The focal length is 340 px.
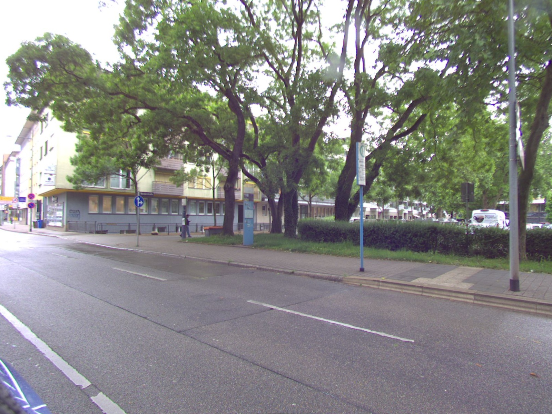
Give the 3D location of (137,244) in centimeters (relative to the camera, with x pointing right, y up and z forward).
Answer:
(-817, -214, 2060)

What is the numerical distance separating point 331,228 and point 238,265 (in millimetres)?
6272

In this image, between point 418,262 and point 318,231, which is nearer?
point 418,262

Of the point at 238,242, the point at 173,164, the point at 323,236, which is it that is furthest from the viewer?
the point at 173,164

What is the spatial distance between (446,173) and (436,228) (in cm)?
1397

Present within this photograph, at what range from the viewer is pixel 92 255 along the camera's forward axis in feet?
47.1

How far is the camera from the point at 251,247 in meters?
15.8

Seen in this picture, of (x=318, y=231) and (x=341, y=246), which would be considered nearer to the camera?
(x=341, y=246)

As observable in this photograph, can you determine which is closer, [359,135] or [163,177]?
[359,135]

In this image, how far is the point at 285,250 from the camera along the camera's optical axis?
14.4 m

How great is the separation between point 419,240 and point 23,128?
64063mm

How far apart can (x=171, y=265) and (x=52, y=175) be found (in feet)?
84.4

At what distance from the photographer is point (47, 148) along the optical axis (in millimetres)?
36134

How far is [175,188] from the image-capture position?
3926 cm

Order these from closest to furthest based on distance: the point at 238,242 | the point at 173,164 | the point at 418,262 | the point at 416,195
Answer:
the point at 418,262 → the point at 238,242 → the point at 416,195 → the point at 173,164

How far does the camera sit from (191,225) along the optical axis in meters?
42.8

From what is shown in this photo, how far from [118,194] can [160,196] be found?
4.79 metres

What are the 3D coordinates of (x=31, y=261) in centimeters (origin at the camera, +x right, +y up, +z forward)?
(-814, -177, 1169)

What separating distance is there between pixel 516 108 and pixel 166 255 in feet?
41.6

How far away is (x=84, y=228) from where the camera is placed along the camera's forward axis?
29480 mm

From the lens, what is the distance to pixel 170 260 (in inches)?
519

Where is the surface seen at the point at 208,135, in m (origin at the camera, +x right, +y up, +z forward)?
(-4.50, 4.69, 23.29)

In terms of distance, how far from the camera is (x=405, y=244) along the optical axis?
13963mm
